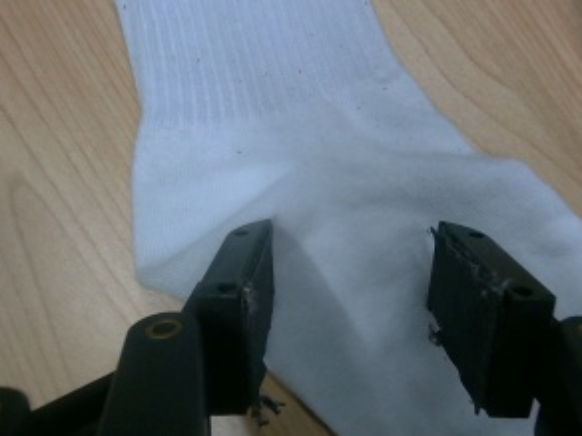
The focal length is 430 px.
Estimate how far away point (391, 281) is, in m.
0.096
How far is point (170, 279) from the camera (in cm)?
11.2
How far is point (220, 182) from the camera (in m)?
0.117
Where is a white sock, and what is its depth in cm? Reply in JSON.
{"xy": [293, 134], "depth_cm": 11.9}
